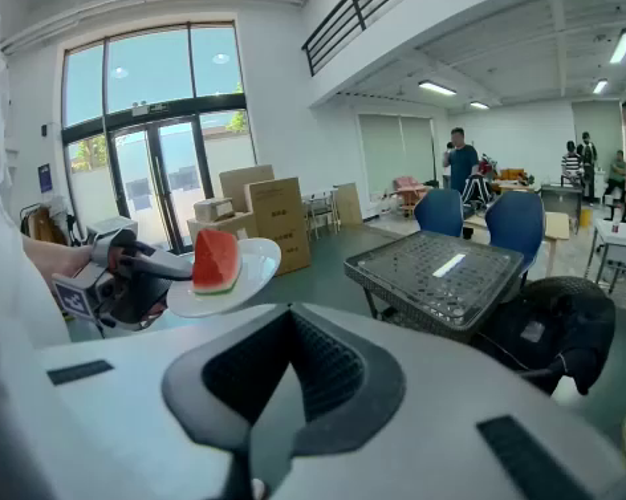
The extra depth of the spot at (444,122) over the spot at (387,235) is 2.18 m.
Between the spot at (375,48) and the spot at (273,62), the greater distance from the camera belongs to the spot at (273,62).
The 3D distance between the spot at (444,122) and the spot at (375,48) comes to 5.72 m.
